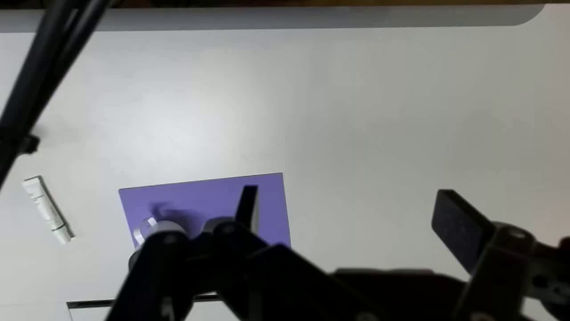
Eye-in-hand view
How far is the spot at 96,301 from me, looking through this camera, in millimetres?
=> 731 mm.
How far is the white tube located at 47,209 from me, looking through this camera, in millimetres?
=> 640 mm.
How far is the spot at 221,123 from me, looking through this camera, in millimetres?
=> 606 mm.
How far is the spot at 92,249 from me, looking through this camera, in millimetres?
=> 680 mm.
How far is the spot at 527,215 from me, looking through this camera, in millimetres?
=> 734 mm.
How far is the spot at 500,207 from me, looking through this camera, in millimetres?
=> 719 mm.
